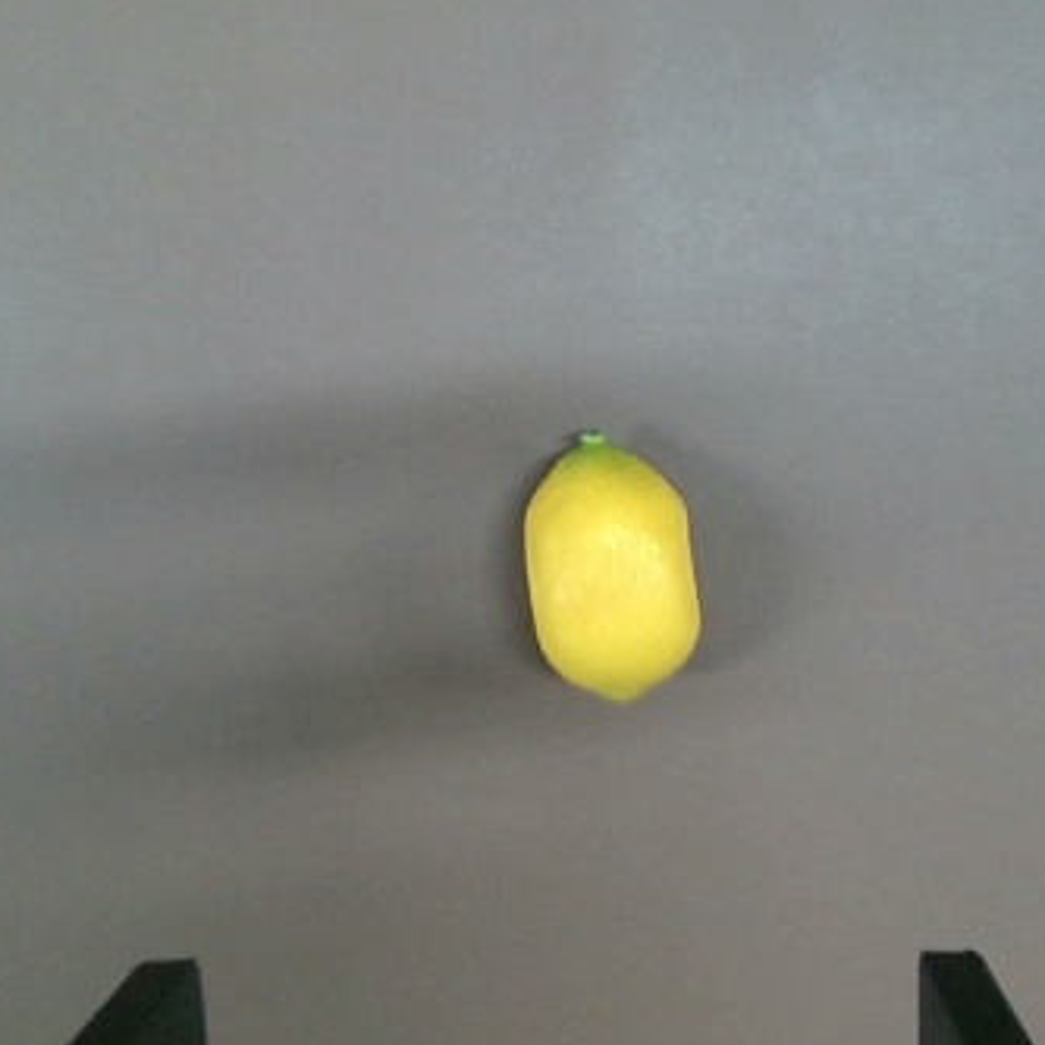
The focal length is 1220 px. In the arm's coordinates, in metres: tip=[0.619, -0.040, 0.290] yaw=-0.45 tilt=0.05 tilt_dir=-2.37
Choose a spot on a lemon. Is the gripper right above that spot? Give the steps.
Lemon: at (613, 585)
Where the gripper would land: (618, 588)
Offset right in the picture ≈ -0.002 m
Offset up in the picture ≈ 0.001 m
Picture right, in the arm's axes = (cos(yaw), sin(yaw)) = (cos(-0.45), sin(-0.45)) = (0.900, -0.435)
Picture up, in the arm's axes = (-sin(yaw), cos(yaw)) = (0.435, 0.900)
Move = offset right * picture right + offset up * picture up = -0.002 * (0.900, -0.435) + 0.001 * (0.435, 0.900) = (-0.001, 0.002) m
Goal = tip + move = (0.619, -0.040) + (-0.001, 0.002) = (0.618, -0.038) m
Distance to move = sqrt((-0.001)^2 + 0.002^2) = 0.002 m
Lined up (within 0.02 m)? 0.002 < 0.02, so yes
